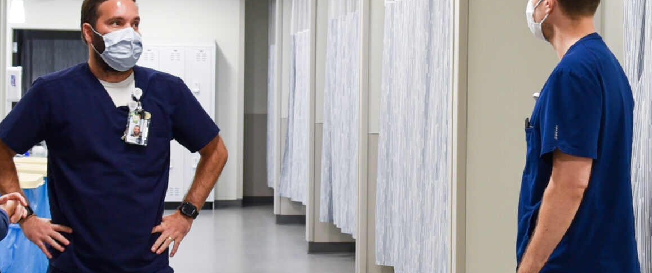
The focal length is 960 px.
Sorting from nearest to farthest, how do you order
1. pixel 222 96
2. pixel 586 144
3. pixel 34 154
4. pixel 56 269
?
pixel 586 144 → pixel 56 269 → pixel 34 154 → pixel 222 96

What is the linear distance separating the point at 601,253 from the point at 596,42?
0.51 meters

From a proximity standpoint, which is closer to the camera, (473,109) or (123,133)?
(123,133)

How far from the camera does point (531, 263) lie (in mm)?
2236

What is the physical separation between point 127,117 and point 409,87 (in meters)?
3.23

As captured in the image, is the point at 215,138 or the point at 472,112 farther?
the point at 472,112

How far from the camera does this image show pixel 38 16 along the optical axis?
38.5ft

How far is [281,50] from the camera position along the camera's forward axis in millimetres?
10967

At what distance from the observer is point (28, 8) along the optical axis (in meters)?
11.7

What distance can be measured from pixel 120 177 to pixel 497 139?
229 centimetres

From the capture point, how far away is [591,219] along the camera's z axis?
225cm

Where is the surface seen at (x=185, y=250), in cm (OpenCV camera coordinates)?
(-123, 99, 846)

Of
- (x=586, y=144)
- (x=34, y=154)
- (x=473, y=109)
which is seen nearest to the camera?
(x=586, y=144)

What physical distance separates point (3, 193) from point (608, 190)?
1661 millimetres

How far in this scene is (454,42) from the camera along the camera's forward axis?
14.4ft

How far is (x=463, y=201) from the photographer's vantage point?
4404 mm

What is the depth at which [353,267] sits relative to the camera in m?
7.72

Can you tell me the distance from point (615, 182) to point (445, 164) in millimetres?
2715

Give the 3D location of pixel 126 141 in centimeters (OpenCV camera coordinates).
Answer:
(-53, 1, 259)

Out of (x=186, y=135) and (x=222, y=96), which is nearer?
(x=186, y=135)

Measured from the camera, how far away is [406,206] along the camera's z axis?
18.8 feet

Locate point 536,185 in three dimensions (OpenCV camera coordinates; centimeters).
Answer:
(51, 12, 229)

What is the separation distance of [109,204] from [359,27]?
4313mm
